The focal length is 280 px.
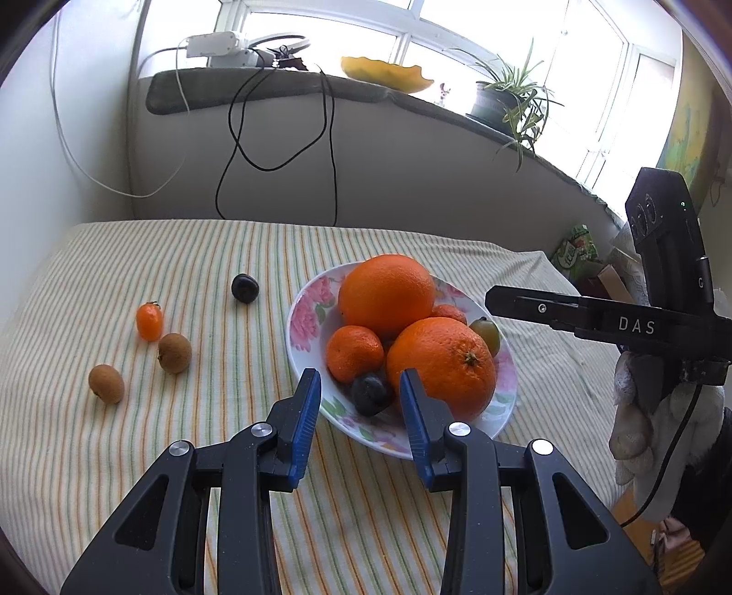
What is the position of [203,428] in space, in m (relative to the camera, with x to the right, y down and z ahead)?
(-0.094, 0.075, 0.139)

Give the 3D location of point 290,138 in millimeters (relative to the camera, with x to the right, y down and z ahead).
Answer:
(-117, -280, 408)

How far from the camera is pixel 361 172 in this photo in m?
0.49

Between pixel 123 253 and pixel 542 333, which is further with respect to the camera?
pixel 542 333

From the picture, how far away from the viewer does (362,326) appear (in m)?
0.19

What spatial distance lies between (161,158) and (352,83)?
1.173 ft

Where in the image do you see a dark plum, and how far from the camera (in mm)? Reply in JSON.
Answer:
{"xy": [371, 394], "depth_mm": 147}

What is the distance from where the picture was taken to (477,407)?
0.471 ft

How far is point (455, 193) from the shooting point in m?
0.56

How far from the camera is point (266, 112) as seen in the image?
1.190 ft

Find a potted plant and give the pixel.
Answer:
(508,105)

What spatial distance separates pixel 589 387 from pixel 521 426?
0.491 ft

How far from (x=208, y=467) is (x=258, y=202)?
1.641ft

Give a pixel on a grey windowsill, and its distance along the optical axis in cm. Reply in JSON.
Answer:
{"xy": [275, 87], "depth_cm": 33.6}

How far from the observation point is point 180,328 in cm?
18.7

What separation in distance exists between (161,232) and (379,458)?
316 mm

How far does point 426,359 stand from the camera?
0.15 metres

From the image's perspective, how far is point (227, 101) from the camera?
1.076 ft

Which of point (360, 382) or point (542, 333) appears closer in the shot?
point (360, 382)

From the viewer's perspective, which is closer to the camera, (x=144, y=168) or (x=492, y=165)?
(x=144, y=168)

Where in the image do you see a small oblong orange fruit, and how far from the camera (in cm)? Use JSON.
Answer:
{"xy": [150, 321], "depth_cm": 16.5}
